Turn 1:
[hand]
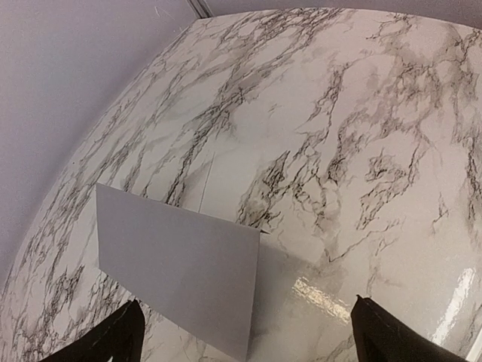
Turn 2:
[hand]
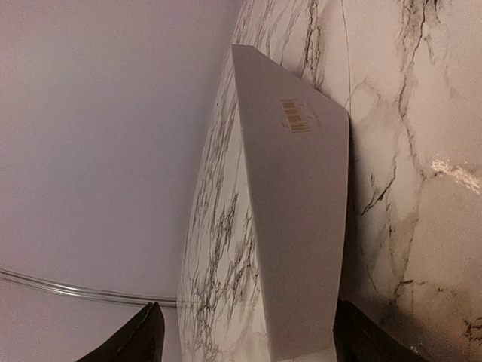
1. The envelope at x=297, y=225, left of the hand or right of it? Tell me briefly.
The envelope at x=297, y=225 is positioned to the gripper's right.
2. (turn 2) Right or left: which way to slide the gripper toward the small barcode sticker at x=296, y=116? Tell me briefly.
The small barcode sticker at x=296, y=116 lies to the gripper's right.
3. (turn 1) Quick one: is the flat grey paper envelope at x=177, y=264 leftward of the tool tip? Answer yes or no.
yes
